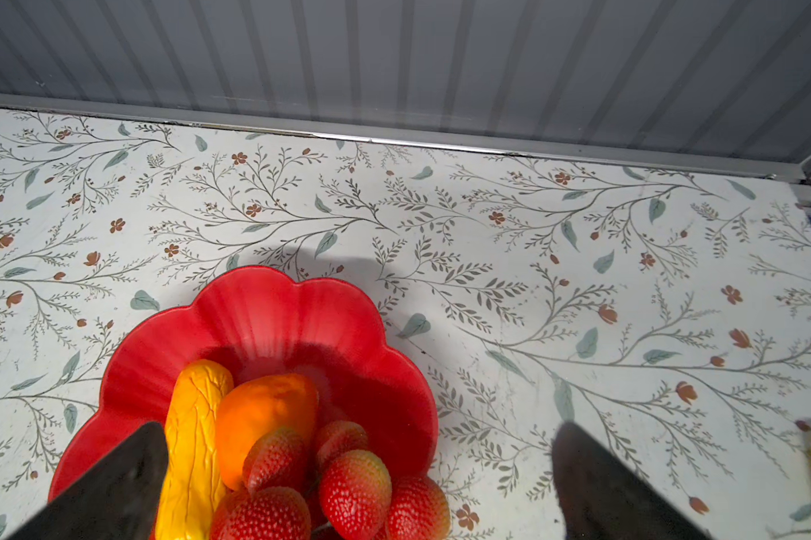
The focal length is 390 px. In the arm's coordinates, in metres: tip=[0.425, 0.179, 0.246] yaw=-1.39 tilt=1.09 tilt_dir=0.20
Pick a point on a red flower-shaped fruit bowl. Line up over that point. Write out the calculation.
Red flower-shaped fruit bowl: pixel (264, 324)
Spot straight below the gripper: (366, 483)
Gap right in the image ≈ -0.089 m
Gap up in the image ≈ 0.115 m
Image right, in the arm's axes = (cos(yaw), sin(yaw)) = (cos(-1.39), sin(-1.39)) = (0.180, -0.984)
Image up, in the arm's axes = (-sin(yaw), cos(yaw)) = (0.984, 0.180)
Move = gap right * image right + gap up * image up = -0.089 * (0.180, -0.984) + 0.115 * (0.984, 0.180) = (0.097, 0.108) m
Goal = tip + move = (0.425, 0.179) + (0.097, 0.108) = (0.522, 0.287) m
Length of the move = sqrt(0.097^2 + 0.108^2) = 0.145 m
Lined up before moving (within 0.02 m)? 0.145 >= 0.02, so no
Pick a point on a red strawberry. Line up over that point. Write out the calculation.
Red strawberry: pixel (355, 484)
Spot straight below the gripper: (366, 483)
Gap right in the image ≈ -0.006 m
Gap up in the image ≈ 0.000 m
Image right, in the arm's axes = (cos(yaw), sin(yaw)) = (cos(-1.39), sin(-1.39)) = (0.180, -0.984)
Image up, in the arm's axes = (-sin(yaw), cos(yaw)) = (0.984, 0.180)
Move = gap right * image right + gap up * image up = -0.006 * (0.180, -0.984) + 0.000 * (0.984, 0.180) = (-0.001, 0.006) m
Goal = tip + move = (0.425, 0.179) + (-0.001, 0.006) = (0.424, 0.185) m
Length of the move = sqrt((-0.001)^2 + 0.006^2) = 0.006 m
Lined up before moving (within 0.02 m)? 0.006 < 0.02, so yes
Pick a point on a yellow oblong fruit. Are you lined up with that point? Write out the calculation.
Yellow oblong fruit: pixel (195, 489)
Spot straight below the gripper: (366, 483)
Gap right in the image ≈ -0.115 m
Gap up in the image ≈ 0.002 m
Image right, in the arm's axes = (cos(yaw), sin(yaw)) = (cos(-1.39), sin(-1.39)) = (0.180, -0.984)
Image up, in the arm's axes = (-sin(yaw), cos(yaw)) = (0.984, 0.180)
Move = gap right * image right + gap up * image up = -0.115 * (0.180, -0.984) + 0.002 * (0.984, 0.180) = (-0.019, 0.114) m
Goal = tip + move = (0.425, 0.179) + (-0.019, 0.114) = (0.406, 0.293) m
Length of the move = sqrt((-0.019)^2 + 0.114^2) = 0.116 m
Lined up (within 0.02 m)? 0.116 >= 0.02, so no
